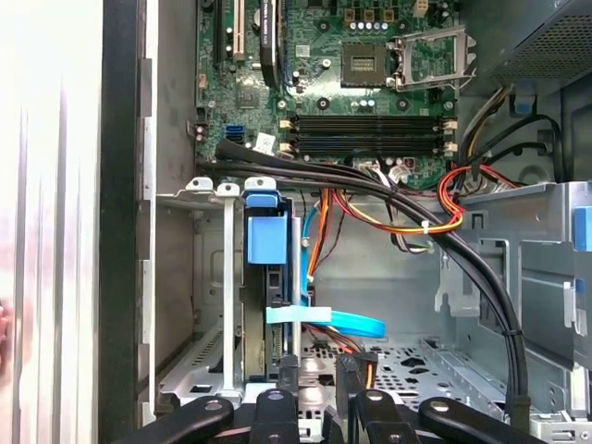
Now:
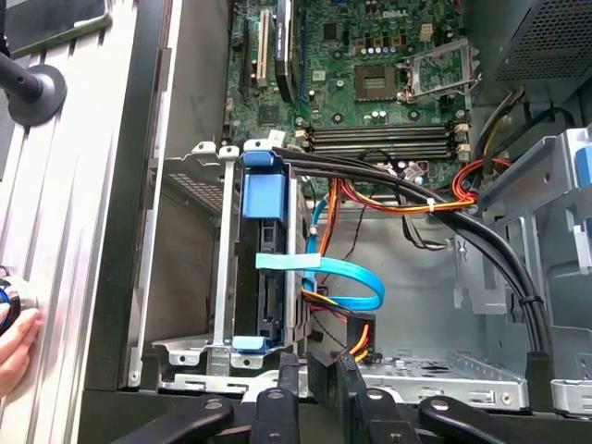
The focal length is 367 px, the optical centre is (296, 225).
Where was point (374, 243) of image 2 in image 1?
[356, 235]
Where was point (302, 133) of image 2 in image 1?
[287, 124]
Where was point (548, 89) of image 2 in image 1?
[534, 83]
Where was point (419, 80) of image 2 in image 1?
[410, 65]
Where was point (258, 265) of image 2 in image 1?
[269, 320]
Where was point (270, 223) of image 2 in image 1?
[276, 267]
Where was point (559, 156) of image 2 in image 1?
[556, 204]
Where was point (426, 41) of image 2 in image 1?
[420, 17]
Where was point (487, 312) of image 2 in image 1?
[463, 315]
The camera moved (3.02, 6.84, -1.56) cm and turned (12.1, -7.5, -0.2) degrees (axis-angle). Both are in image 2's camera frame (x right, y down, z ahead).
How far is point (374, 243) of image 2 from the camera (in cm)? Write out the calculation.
Same point in image 1: (356, 235)
Lens distortion: small
Corrected for the turn = (356, 235) rotated by (-12.1, 7.5, 0.2) degrees = (409, 316)
Parallax in y = 316 - 243 = 73 px
Pixels from centre = 316 - 225 = 91 px
Depth = (focal length * move down - pixels from centre * move ahead) / parallax = (367 * 6.84 - 91 * (-1.56)) / 73 = (2510.28 - (-141.96)) / 73 = 2652.24 / 73 = 36.3 cm
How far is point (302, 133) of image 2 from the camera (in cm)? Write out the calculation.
Same point in image 1: (287, 124)
Lens distortion: small
Corrected for the turn = (287, 124) rotated by (-12.1, 7.5, 0.2) degrees = (335, 204)
Parallax in y = 204 - 133 = 71 px
Pixels from centre = 204 - 225 = -21 px
Depth = (focal length * move down - pixels from centre * move ahead) / parallax = (367 * 6.84 - (-21) * (-1.56)) / 71 = (2510.28 - 32.76) / 71 = 2477.52 / 71 = 34.9 cm
